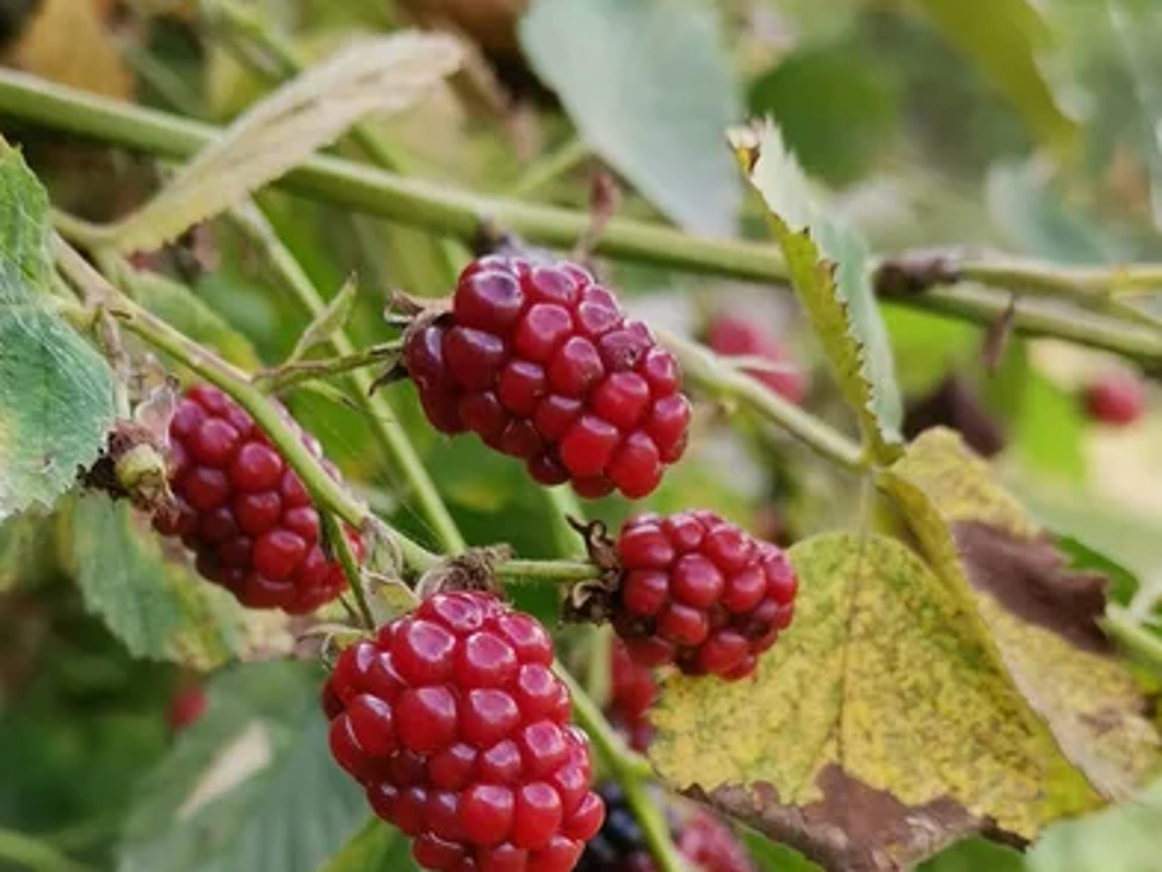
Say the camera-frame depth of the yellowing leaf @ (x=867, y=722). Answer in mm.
217 mm
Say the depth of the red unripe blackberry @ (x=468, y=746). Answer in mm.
185 mm
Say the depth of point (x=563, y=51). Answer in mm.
323 mm
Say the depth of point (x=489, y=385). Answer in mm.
195 mm
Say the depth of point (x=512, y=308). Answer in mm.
195 mm
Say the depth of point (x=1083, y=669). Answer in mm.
227 mm
